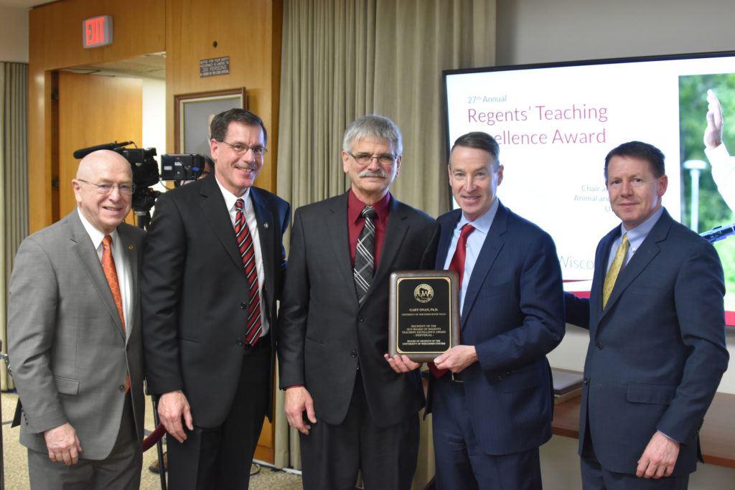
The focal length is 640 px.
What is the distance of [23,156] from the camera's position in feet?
18.2

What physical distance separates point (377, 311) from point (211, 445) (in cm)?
78

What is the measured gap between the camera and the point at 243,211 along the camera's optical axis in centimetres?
235

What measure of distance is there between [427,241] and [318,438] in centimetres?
78

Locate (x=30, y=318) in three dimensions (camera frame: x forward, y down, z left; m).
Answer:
(1.98, 0.23, 1.04)

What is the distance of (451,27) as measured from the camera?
11.2ft

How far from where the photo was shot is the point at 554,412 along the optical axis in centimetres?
273

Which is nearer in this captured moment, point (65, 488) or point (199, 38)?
point (65, 488)

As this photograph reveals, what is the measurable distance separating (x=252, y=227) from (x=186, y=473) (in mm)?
903

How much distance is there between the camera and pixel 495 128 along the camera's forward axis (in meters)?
3.22

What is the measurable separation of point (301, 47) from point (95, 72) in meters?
2.48

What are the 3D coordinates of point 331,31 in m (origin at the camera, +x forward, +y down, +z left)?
(3.73, -1.24, 0.21)

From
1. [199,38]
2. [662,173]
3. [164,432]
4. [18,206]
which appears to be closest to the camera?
[662,173]

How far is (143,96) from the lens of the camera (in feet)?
19.6

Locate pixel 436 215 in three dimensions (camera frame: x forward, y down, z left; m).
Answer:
(3.43, -0.16, -0.37)

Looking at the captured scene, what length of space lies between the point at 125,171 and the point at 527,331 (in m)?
1.42

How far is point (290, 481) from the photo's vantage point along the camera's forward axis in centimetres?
383

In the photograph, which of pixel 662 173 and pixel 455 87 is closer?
pixel 662 173

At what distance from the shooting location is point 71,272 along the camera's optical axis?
205 centimetres

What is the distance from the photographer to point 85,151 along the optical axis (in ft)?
8.04

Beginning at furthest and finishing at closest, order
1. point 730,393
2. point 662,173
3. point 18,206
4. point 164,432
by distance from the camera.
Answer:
point 18,206
point 730,393
point 164,432
point 662,173

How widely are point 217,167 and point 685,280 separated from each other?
158 cm

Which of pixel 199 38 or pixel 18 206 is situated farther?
pixel 18 206
